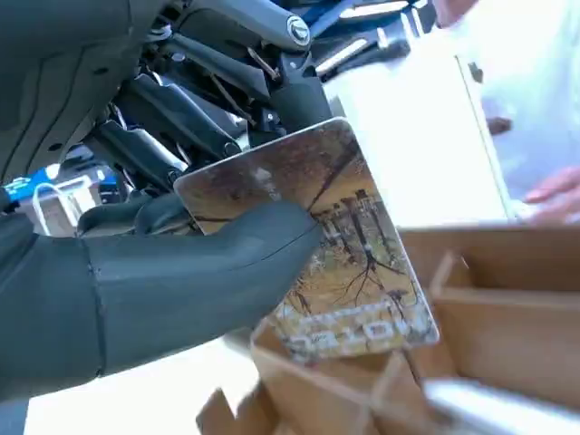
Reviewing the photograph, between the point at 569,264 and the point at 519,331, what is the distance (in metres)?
0.030

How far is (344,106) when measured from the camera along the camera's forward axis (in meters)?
0.352

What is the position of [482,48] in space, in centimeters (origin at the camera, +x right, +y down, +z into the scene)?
(31.9, -28.0, 64.6)

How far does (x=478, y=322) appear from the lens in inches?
6.08

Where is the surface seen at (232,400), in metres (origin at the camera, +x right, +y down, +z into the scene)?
(-0.033, 0.103, 0.218)

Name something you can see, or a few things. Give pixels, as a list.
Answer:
- brown printed card (334, 264)

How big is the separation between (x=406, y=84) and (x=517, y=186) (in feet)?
1.291

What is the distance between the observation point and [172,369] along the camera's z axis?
1.561ft

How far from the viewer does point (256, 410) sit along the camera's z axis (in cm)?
22.3

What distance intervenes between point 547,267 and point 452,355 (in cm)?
5.4

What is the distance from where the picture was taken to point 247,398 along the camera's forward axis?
22.2 cm

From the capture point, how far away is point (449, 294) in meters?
0.162

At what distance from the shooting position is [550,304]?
0.432 feet

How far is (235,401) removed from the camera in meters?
0.218

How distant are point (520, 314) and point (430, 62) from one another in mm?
340
